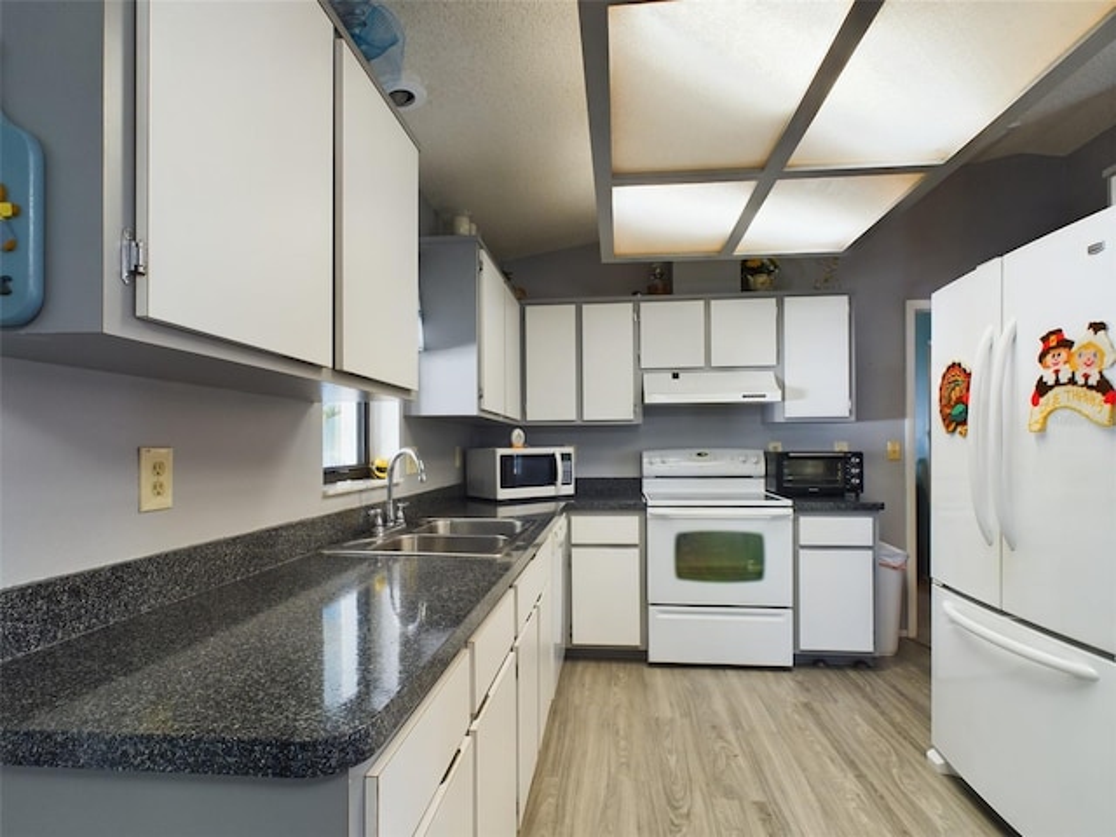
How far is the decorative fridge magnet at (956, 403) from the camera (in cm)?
187.9
